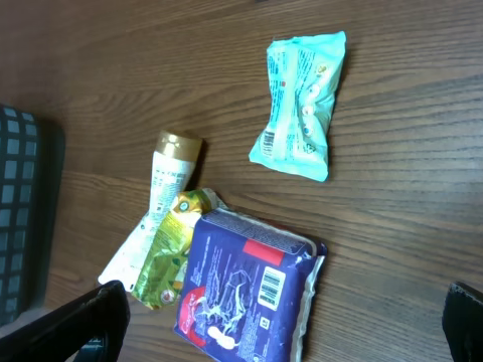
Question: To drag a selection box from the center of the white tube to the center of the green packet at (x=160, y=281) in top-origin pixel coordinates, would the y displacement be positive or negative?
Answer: positive

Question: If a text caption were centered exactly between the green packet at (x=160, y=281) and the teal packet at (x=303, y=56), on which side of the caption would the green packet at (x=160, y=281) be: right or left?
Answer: left

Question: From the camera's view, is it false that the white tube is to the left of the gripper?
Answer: no

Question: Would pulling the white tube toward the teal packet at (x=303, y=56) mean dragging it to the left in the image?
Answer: no

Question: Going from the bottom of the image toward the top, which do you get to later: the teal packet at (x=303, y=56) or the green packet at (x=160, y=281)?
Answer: the teal packet

